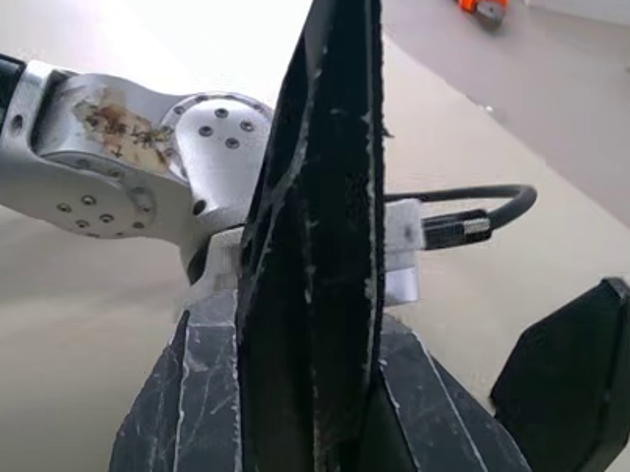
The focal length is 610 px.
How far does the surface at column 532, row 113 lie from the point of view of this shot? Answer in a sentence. Seen from the camera, the surface at column 532, row 113 lies at a depth of 47 cm.
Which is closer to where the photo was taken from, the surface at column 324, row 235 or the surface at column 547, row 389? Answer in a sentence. From the camera's viewpoint, the closer of the surface at column 324, row 235 and the surface at column 547, row 389 is the surface at column 324, row 235.
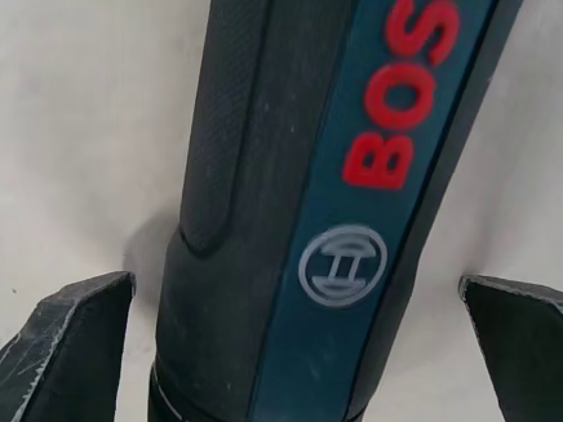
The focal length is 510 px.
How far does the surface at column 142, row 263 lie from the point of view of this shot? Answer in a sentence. Seen from the camera, the surface at column 142, row 263 lies at a depth of 10 cm.
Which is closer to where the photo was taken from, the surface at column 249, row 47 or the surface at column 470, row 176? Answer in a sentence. From the camera's viewpoint, the closer of the surface at column 249, row 47 and the surface at column 470, row 176 is the surface at column 249, row 47.
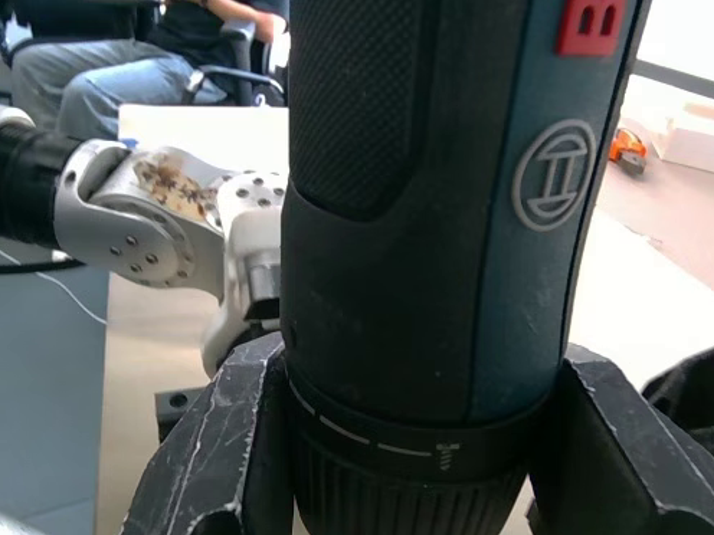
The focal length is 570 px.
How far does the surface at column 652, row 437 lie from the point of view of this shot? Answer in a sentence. Seen from the camera, the surface at column 652, row 437 lies at a depth of 6 cm.
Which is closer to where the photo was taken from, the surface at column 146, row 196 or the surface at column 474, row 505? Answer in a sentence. From the camera's viewpoint, the closer of the surface at column 146, row 196 and the surface at column 474, row 505 is the surface at column 474, row 505.
